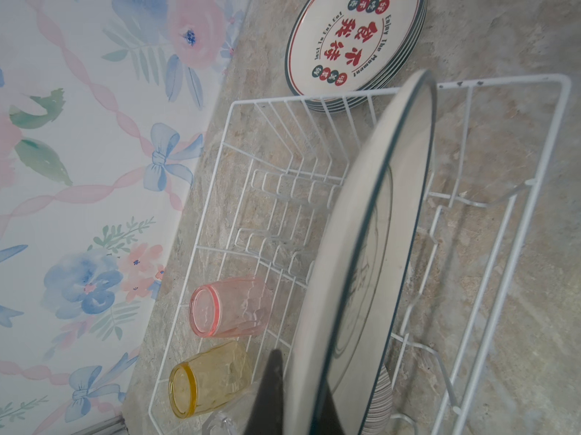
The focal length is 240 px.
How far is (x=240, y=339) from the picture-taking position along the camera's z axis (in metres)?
0.416

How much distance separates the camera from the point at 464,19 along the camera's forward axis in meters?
0.292

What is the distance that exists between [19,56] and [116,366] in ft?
2.105

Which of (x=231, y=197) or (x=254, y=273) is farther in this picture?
(x=231, y=197)

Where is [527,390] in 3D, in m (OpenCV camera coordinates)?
(0.207, 0.141, 0.213)

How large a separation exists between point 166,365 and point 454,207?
2.036ft

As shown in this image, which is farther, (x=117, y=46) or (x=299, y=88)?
(x=117, y=46)

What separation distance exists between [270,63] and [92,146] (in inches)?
14.76

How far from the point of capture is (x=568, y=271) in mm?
211

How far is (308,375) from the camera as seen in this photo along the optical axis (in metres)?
0.067

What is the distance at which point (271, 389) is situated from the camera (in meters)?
0.072

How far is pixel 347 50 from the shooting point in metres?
0.357

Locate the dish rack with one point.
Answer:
(510, 81)

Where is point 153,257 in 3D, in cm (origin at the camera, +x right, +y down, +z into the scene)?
(-34.5, 9.5, 60.5)

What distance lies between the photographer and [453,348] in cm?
24.8

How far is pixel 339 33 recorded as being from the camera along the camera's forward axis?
0.371m

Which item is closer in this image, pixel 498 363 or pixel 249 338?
pixel 498 363

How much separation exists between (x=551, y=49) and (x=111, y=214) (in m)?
0.705
